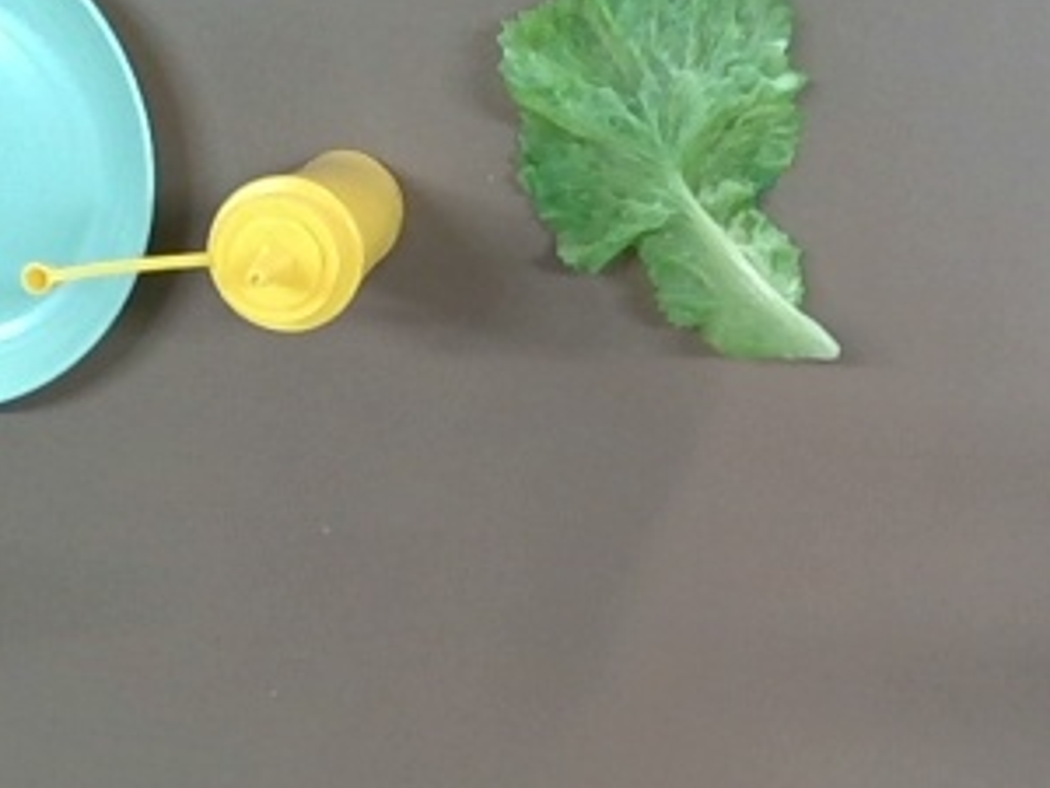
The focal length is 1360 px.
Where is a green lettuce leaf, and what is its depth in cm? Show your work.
Position in the image: (652, 82)
Opposite edges: (523, 182), (797, 146)
Size in pixels = sqrt((797 - 523)^2 + (182 - 146)^2) = 276 px
Actual size ≈ 10.8 cm
Distance = focal length * actual size / size in pixels = 1360 * 10.8 / 276 = 53.2 cm
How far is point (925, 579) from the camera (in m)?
0.584
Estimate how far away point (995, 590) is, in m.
0.583
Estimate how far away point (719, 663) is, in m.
0.600
